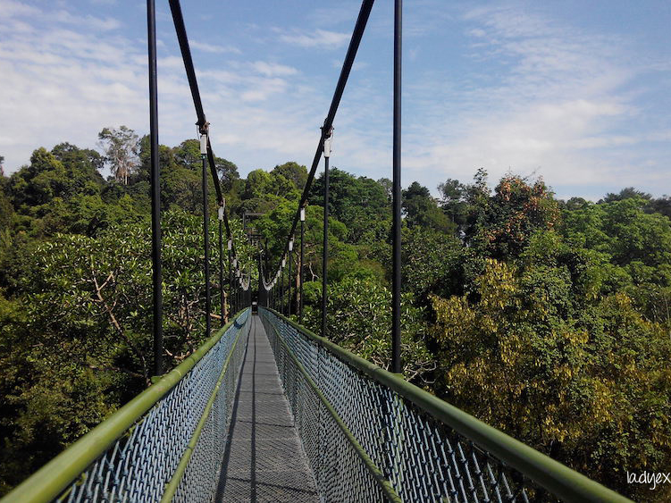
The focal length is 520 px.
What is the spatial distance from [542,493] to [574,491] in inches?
10.7

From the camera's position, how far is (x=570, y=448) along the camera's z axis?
11.9 metres

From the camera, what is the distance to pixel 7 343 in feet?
62.8

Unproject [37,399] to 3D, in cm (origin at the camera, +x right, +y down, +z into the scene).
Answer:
(-967, 482, 1642)

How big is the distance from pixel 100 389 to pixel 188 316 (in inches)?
252

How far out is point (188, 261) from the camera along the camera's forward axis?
13628 millimetres

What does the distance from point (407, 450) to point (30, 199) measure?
191ft

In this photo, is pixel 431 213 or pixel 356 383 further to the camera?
pixel 431 213

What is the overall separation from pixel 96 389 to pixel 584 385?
48.8 ft

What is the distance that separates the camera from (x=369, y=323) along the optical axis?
535 inches

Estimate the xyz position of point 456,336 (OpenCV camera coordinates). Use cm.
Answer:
(310, 220, 1371)

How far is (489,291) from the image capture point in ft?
43.7

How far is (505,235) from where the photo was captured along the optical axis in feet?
61.9

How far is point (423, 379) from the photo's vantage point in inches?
671

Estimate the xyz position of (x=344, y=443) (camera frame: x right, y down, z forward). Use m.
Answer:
(0.04, 0.93, 2.52)

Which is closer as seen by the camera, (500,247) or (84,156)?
(500,247)

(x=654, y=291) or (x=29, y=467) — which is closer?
(x=29, y=467)

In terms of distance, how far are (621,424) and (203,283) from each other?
1000 centimetres

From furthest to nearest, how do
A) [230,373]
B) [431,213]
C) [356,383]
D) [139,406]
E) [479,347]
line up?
1. [431,213]
2. [479,347]
3. [230,373]
4. [356,383]
5. [139,406]

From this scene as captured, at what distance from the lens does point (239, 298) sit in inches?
851

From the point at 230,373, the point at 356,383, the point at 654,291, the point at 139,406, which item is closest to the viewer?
the point at 139,406

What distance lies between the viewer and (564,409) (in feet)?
36.8

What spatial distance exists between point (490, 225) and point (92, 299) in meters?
13.5
